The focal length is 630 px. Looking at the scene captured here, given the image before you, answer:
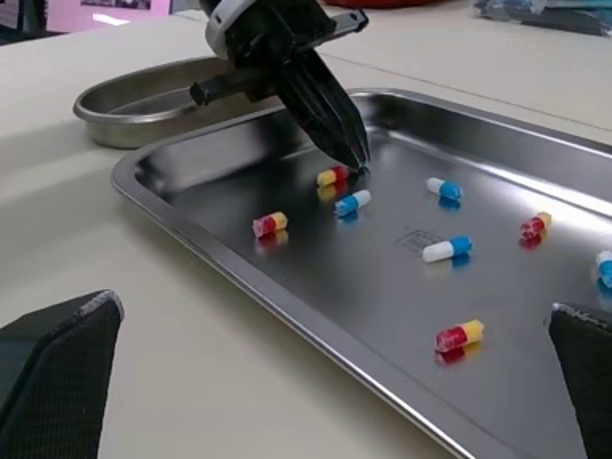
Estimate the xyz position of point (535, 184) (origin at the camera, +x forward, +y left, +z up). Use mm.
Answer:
(352, -127, 24)

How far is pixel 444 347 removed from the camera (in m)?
0.226

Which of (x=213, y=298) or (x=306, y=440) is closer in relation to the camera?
(x=306, y=440)

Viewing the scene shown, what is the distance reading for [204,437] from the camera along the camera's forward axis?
19.8 cm

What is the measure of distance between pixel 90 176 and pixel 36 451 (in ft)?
1.154

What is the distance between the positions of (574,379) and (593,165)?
10.45 inches

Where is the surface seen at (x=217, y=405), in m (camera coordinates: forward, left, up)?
(0.210, 0.030, -0.060)

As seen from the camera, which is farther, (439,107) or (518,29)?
(518,29)

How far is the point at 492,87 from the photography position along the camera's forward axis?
52.1 cm

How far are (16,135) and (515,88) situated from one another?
39.0 cm

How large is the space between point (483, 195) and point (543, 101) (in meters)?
0.182

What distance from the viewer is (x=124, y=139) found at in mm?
425

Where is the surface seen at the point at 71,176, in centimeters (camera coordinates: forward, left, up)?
(39.7, 14.9, 3.3)

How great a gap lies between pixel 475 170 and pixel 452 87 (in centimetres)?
17.2

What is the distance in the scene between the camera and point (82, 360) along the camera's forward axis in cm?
8.1

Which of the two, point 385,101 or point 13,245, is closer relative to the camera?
point 13,245

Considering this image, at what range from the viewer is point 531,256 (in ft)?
0.945

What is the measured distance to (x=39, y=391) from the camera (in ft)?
0.220

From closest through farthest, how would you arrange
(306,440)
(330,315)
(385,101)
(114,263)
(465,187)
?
(306,440)
(330,315)
(114,263)
(465,187)
(385,101)

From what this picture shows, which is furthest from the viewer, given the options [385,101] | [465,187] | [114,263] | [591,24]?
[591,24]

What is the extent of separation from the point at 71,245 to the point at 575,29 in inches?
22.95

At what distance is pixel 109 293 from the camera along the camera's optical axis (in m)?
0.098

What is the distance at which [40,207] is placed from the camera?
0.359 meters
